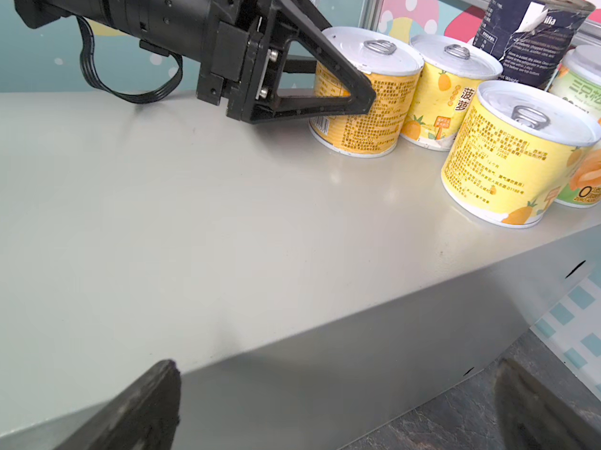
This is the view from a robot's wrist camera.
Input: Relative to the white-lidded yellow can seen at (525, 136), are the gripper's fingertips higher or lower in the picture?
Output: lower
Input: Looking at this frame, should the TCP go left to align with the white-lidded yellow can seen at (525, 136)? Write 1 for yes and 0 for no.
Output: 0
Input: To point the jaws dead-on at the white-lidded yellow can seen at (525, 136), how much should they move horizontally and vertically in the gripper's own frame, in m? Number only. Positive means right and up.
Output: (0.107, 0.038)
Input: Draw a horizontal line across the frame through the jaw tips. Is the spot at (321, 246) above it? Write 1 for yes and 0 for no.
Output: 1
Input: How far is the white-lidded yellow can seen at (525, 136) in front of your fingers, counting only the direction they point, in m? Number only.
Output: 0.110
